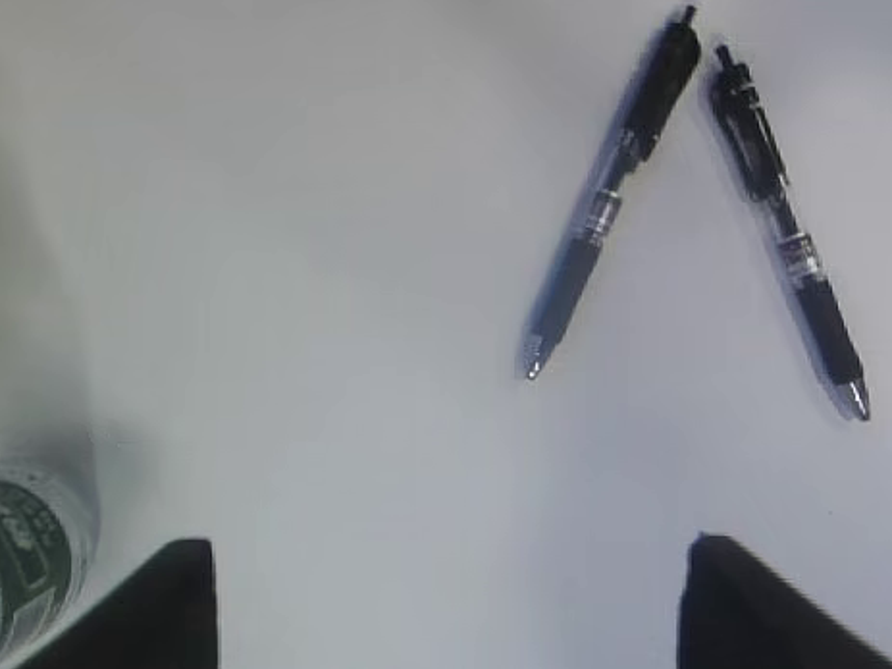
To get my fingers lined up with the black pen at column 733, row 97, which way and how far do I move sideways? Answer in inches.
Right 4.1 inches
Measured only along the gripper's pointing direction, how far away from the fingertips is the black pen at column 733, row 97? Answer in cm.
25.4 centimeters
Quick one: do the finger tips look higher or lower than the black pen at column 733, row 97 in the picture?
Lower
